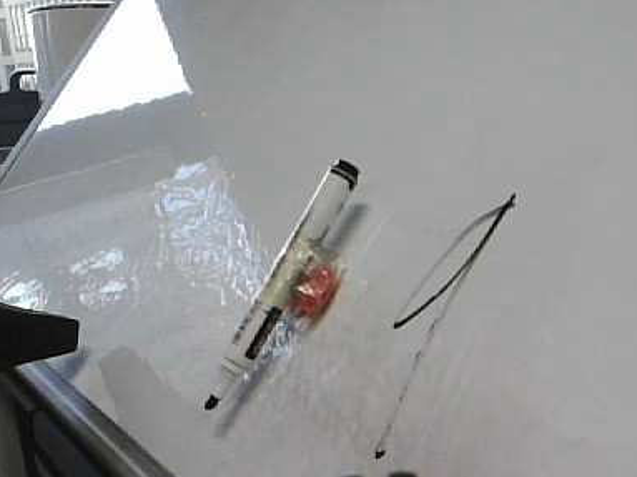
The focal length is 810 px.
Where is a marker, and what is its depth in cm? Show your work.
Position in the image: (331, 193)
Edges: (210, 409), (349, 163)
Size in the image = √((349 - 210)² + (409 - 163)²) = 283 px
Physical size ≈ 14.7 cm
Depth = focal length × physical size / size in the image = 810 × 14.7 / 283 = 42.1 cm
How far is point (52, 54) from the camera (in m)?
1.085
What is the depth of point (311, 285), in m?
0.403
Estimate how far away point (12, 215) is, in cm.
82.3
